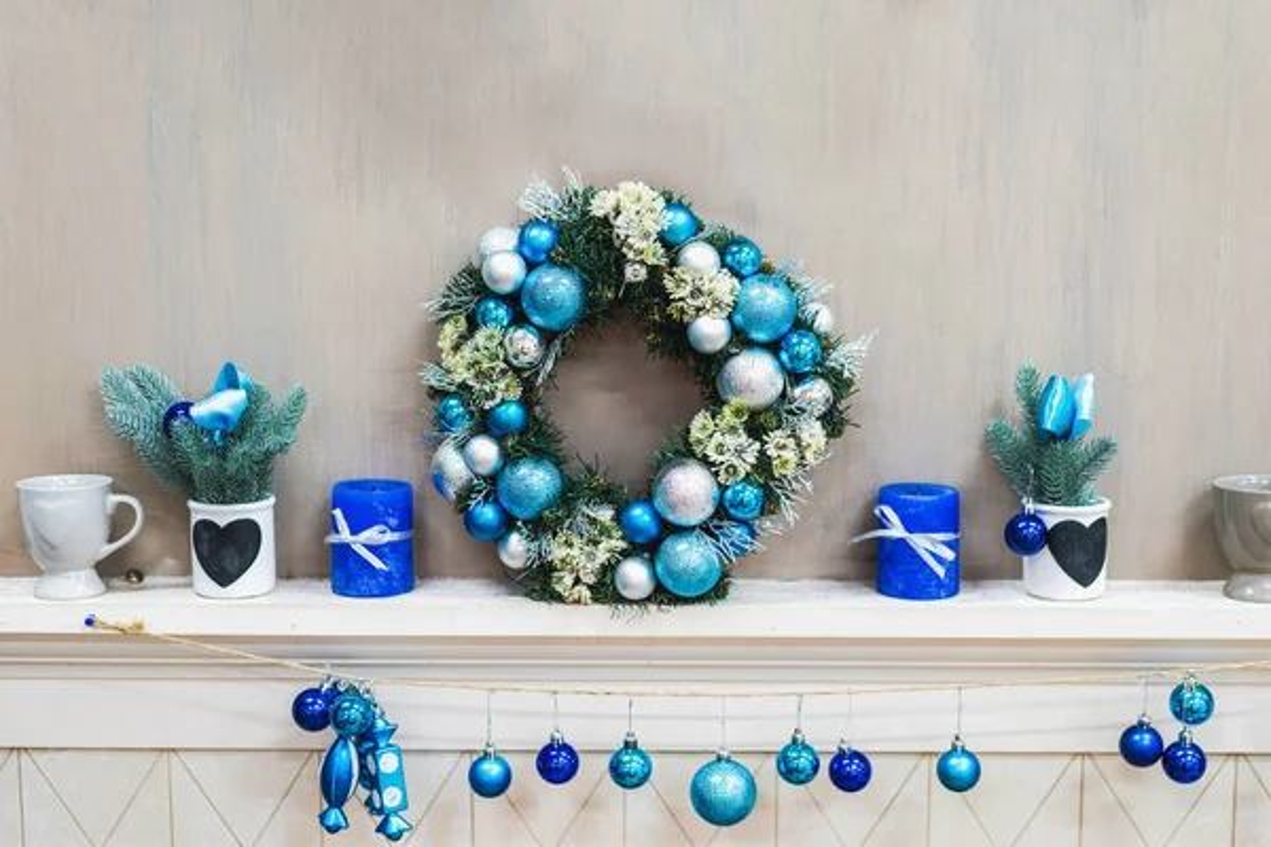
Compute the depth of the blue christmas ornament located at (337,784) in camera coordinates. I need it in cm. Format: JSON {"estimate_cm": 160.8}
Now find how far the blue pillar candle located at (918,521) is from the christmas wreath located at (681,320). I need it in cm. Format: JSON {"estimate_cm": 26.8}
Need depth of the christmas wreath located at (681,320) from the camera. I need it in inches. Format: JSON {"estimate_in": 63.3}
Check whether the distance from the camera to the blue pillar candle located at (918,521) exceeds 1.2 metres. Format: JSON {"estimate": true}
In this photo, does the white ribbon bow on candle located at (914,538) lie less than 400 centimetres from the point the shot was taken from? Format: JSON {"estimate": true}
